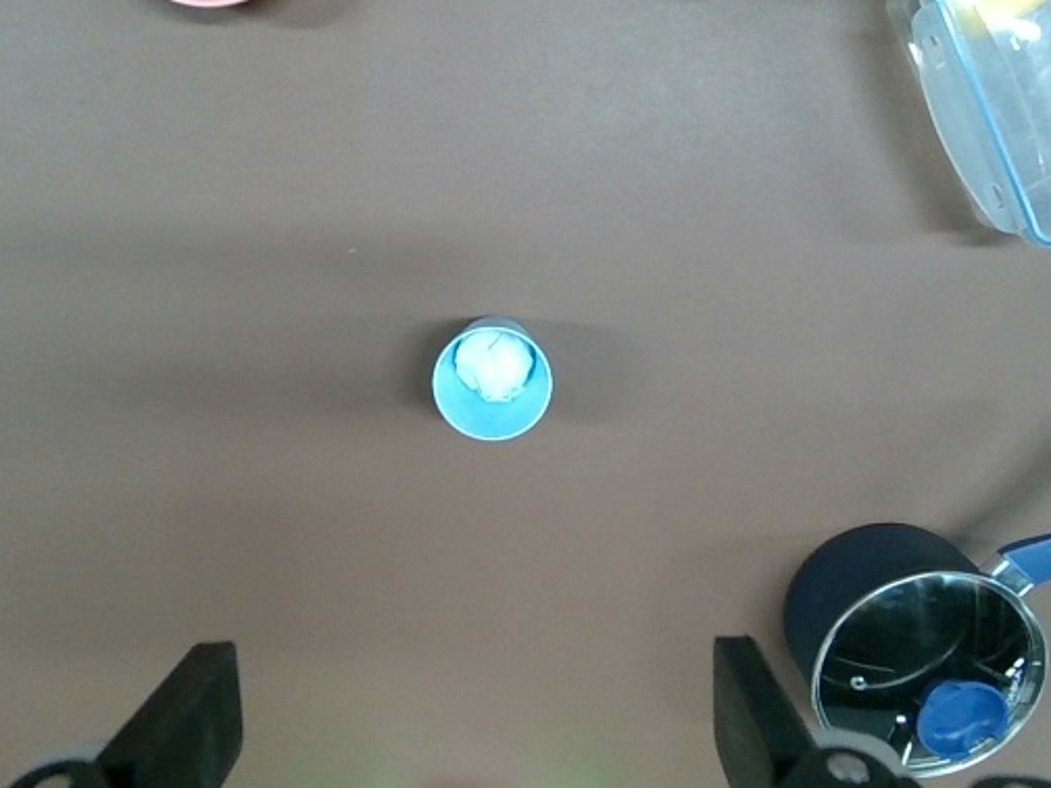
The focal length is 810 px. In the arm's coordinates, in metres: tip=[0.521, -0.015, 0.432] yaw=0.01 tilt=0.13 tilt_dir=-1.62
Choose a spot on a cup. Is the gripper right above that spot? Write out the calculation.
Cup: pixel (493, 384)
Going straight down, the gripper lands at: (515, 291)
Offset right in the picture: about -0.017 m
Offset up in the picture: about -0.063 m
Picture right, in the arm's axes = (cos(yaw), sin(yaw)) = (cos(0.01), sin(0.01)) = (1.000, 0.010)
Picture up, in the arm's axes = (-sin(yaw), cos(yaw)) = (-0.010, 1.000)
Move = offset right * picture right + offset up * picture up = -0.017 * (1.000, 0.010) + (-0.063) * (-0.010, 1.000) = (-0.016, -0.063) m
Goal = tip + move = (0.521, -0.015) + (-0.016, -0.063) = (0.505, -0.078) m
Length of the move = sqrt((-0.016)^2 + (-0.063)^2) = 0.065 m
Lined up (within 0.02 m)? 0.065 >= 0.02, so no
